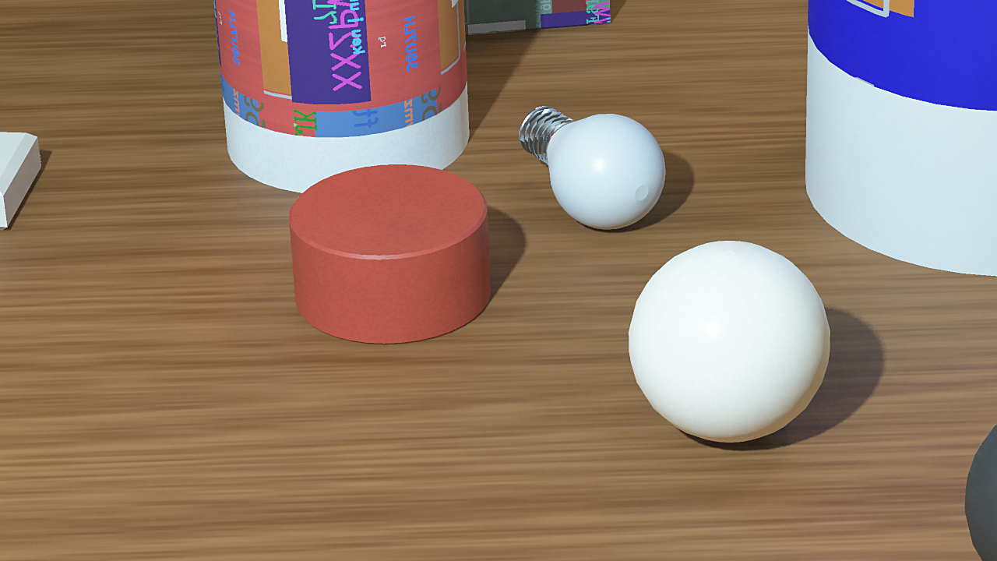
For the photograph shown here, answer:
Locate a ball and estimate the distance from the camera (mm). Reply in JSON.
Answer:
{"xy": [729, 341], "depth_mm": 561}

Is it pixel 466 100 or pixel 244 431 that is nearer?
pixel 244 431

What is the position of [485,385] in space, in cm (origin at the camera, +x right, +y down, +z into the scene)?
(-0.3, 2.2, 60.8)

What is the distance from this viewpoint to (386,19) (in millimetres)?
665

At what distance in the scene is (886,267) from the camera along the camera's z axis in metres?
0.645

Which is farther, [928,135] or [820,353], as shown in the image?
[928,135]

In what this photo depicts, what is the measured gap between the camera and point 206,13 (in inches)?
30.57

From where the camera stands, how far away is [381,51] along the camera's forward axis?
2.192 ft

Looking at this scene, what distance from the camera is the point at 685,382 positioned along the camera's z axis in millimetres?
565

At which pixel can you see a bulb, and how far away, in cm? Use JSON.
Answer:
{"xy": [597, 165], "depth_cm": 64.9}

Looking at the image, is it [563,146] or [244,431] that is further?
[563,146]

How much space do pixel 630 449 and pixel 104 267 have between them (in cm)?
14.1

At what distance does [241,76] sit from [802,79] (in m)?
0.144

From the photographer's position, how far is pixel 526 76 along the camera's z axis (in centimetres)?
73.6

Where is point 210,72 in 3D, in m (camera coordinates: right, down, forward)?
(-0.073, -0.053, 0.745)

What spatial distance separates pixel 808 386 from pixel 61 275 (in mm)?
180

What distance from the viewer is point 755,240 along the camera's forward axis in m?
0.658

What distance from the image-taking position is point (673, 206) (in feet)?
2.209

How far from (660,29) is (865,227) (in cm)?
12.5
